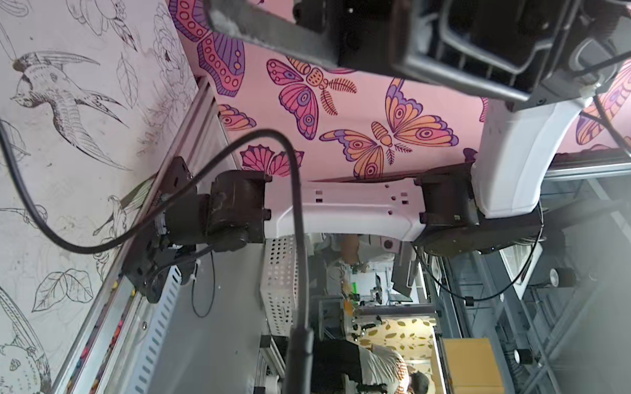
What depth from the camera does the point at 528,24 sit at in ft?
0.386

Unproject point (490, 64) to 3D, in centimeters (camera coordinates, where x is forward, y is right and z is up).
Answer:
(10.8, 5.0, 3.5)

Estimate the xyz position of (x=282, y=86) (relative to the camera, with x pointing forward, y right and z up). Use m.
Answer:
(0.676, -0.064, 0.192)

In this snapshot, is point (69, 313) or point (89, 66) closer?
point (69, 313)

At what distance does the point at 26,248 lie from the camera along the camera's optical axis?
270mm

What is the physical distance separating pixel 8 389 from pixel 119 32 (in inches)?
14.45

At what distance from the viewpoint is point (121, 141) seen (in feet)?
1.324

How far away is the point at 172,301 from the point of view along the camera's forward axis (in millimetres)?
463

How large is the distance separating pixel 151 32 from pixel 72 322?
0.372 m

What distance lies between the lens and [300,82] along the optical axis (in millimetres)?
669

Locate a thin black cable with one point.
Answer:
(299,240)

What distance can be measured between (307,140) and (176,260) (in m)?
0.388

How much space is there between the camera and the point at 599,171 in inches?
26.65

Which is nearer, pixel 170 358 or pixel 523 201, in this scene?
pixel 523 201

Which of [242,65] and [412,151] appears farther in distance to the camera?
[412,151]

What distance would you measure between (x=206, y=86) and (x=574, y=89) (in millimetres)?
572

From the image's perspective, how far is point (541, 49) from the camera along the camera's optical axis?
11.9 centimetres

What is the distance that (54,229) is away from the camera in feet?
0.981
